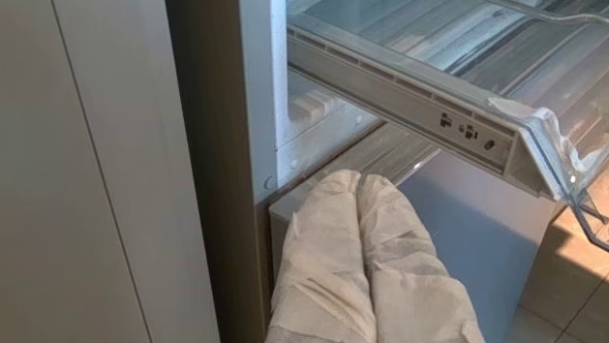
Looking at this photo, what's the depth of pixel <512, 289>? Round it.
107 cm.

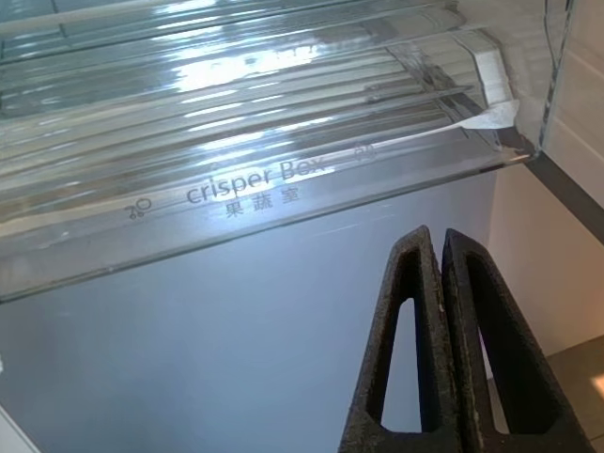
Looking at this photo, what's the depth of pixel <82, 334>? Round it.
67 cm.

